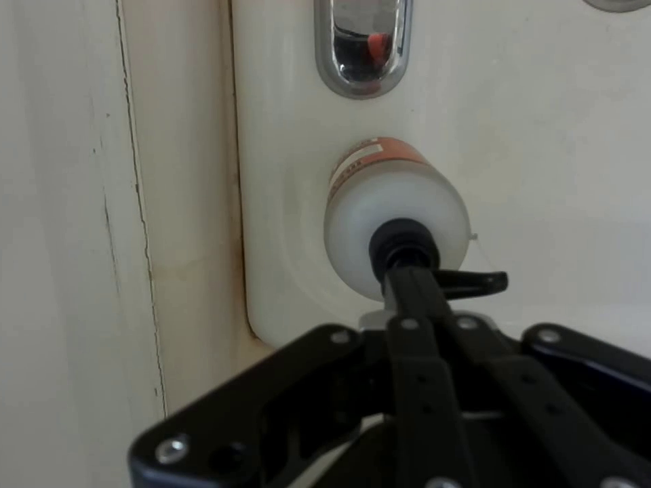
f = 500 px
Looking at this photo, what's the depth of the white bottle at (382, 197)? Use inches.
8.1 in
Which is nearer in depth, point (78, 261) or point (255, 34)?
point (78, 261)
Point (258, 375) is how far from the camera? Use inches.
4.1 in
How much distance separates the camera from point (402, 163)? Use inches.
8.4 in
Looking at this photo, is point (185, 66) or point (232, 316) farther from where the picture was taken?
point (232, 316)
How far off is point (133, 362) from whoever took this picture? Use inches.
10.6 in
